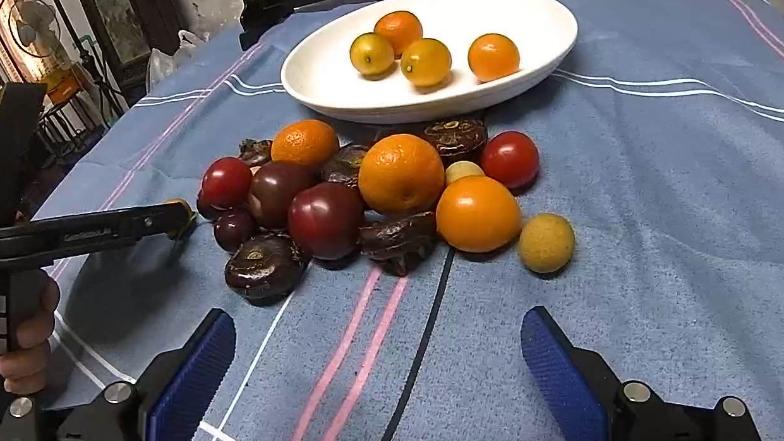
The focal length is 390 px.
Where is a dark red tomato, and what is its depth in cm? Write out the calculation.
Pixel: (508, 162)
Edge pixels: (486, 143), (537, 173)
Apparent size = √((537 - 486)² + (173 - 143)²) = 59 px
Real size ≈ 3.1 cm
Distance = focal length × real size / apparent size = 390 × 3.1 / 59 = 20.5 cm
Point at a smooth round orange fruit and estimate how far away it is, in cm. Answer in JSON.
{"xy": [494, 56], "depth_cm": 24.2}
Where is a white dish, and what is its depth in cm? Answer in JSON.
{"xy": [319, 76], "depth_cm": 34.2}
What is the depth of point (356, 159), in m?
0.225
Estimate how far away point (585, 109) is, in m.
0.224
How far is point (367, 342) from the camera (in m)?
0.162
